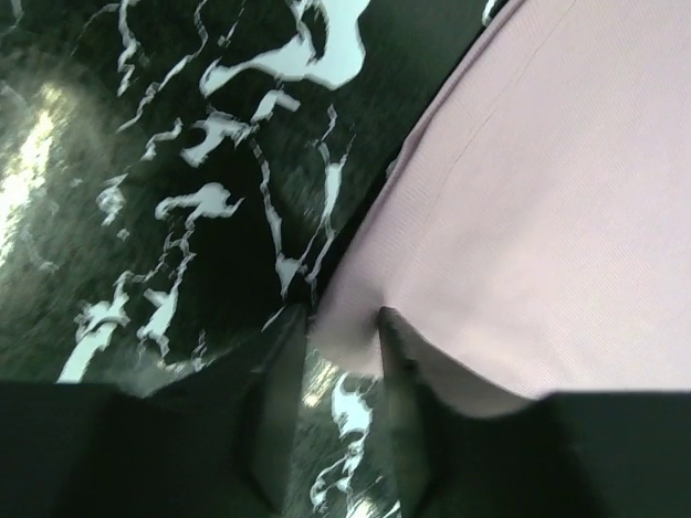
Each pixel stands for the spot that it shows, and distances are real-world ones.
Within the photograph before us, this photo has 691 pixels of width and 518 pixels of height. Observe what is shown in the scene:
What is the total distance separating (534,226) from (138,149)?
151mm

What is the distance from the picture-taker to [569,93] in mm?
167

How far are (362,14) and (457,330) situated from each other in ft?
0.405

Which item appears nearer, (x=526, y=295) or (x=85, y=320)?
(x=85, y=320)

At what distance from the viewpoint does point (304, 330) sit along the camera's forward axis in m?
0.116

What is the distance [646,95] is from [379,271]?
0.141 meters

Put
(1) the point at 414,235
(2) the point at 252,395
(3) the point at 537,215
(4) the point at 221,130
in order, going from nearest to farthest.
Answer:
(2) the point at 252,395 < (4) the point at 221,130 < (1) the point at 414,235 < (3) the point at 537,215

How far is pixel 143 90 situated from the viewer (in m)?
0.113

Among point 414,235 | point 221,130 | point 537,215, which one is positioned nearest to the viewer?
point 221,130

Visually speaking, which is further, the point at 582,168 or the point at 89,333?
the point at 582,168

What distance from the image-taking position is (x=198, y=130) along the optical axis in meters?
0.121

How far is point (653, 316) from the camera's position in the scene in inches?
9.35

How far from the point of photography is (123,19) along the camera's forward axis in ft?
0.350

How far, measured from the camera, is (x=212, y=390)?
7.5 cm

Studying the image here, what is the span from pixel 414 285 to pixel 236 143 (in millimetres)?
83

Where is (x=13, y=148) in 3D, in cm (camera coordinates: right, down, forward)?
(-8.3, -2.8, 10.6)

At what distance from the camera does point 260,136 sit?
0.128 meters

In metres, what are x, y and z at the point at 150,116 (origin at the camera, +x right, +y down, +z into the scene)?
(-0.052, -0.038, 0.116)

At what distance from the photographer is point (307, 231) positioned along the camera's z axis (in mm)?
143

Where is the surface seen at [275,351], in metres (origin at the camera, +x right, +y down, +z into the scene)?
(-0.016, 0.022, 0.100)

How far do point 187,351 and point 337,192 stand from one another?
0.072 metres

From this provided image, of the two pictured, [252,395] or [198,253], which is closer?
[252,395]

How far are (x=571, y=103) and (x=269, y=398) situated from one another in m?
0.164
